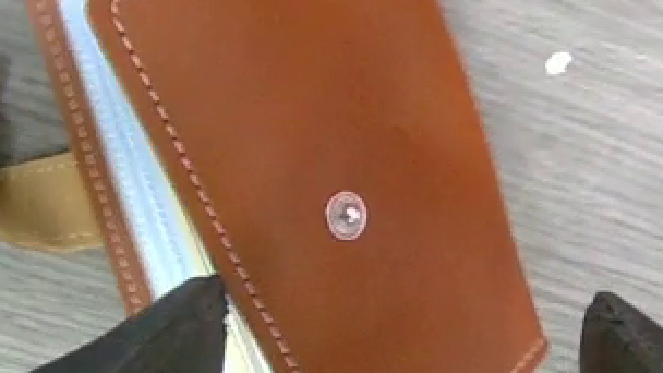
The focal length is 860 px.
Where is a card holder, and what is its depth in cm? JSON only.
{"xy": [278, 53], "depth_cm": 14.8}
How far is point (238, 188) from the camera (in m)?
0.143
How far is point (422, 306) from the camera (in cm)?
16.8
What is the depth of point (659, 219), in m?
0.205
